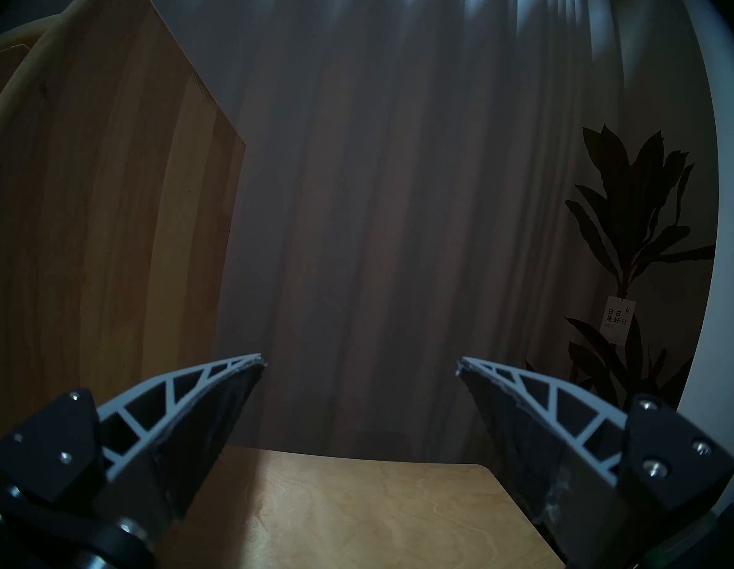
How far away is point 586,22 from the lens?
95.9cm

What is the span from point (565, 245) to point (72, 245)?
4.144ft

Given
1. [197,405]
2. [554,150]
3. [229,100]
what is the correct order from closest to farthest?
[197,405] → [229,100] → [554,150]

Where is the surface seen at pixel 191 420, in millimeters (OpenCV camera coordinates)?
(-43, 34, 69)

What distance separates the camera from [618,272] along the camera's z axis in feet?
2.69

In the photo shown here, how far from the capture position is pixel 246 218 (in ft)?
2.93

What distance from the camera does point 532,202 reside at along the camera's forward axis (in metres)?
0.99

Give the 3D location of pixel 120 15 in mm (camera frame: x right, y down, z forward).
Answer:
(-110, -120, 93)

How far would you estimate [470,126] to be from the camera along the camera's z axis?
93.6cm

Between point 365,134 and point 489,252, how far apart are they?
553mm

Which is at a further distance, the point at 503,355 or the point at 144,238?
the point at 503,355

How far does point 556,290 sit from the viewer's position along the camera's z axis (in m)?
1.05

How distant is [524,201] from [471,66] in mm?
493

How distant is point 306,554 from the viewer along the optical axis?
0.829 ft

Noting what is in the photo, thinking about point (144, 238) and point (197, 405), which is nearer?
point (197, 405)

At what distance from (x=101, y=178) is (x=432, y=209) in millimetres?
912

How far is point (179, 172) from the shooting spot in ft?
0.67

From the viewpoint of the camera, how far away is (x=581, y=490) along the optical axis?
5.5cm

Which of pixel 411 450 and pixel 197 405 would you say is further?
pixel 411 450

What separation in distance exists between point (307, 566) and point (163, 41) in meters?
0.41

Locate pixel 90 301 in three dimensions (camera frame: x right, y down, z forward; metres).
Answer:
(-0.142, 0.010, 0.134)

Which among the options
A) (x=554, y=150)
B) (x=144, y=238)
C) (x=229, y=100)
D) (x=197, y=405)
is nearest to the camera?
(x=197, y=405)

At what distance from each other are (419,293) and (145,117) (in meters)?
0.88
